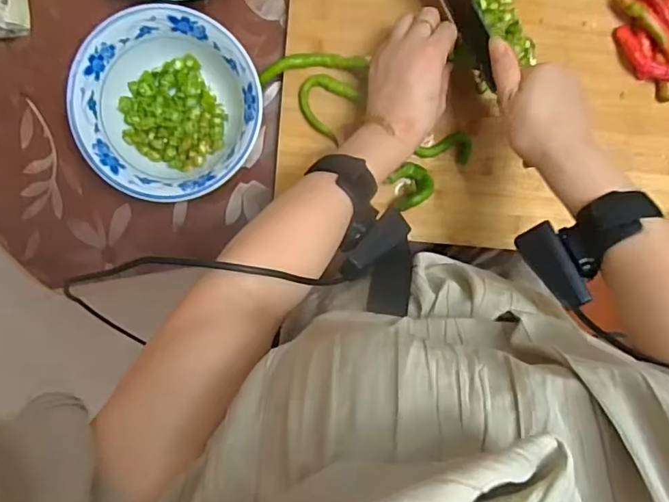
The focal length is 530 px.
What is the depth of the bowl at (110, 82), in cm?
53.4
